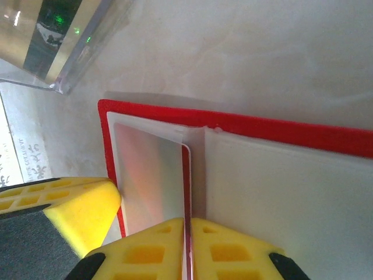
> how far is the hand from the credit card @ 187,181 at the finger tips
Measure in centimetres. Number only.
2.0
